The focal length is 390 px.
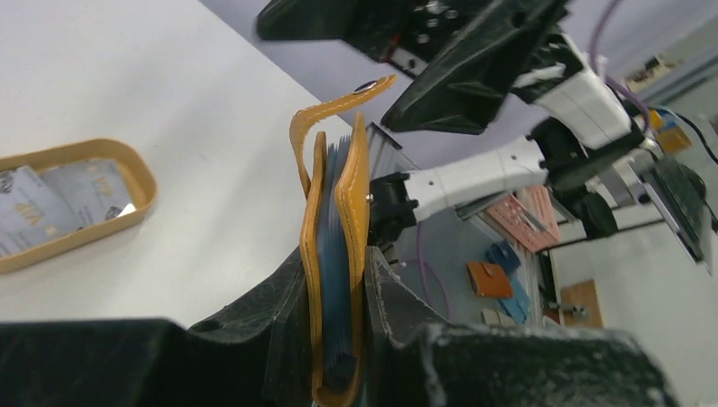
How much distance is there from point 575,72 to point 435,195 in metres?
0.243

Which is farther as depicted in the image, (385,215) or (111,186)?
(385,215)

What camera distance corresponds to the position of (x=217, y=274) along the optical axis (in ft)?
1.649

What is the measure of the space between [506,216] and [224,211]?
73.3cm

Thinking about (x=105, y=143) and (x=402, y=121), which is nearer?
(x=402, y=121)

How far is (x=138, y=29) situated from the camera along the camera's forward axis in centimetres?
61.5

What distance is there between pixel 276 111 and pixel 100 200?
13.76 inches

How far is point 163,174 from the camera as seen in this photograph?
52.3 centimetres

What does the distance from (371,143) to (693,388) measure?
7.244 feet

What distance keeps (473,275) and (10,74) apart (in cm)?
80.9

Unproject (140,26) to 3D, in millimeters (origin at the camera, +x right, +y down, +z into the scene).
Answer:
(-347, -281, 621)

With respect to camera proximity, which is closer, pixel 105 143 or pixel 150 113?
pixel 105 143

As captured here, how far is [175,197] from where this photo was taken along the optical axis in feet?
1.699

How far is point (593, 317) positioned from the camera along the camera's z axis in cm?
247.8

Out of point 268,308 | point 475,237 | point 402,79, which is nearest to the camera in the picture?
point 268,308

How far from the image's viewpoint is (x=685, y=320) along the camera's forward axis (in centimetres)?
209.0

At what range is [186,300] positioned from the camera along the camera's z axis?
46.4cm

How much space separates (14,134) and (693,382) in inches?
106.90

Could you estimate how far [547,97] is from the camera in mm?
389

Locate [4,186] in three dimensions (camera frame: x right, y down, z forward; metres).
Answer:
(-0.353, -0.017, 0.386)

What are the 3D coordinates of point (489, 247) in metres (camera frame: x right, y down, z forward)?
(0.317, 0.108, 0.950)

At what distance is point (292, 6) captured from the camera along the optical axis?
0.716 feet

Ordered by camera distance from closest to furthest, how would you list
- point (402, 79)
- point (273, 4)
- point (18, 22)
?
point (273, 4)
point (18, 22)
point (402, 79)
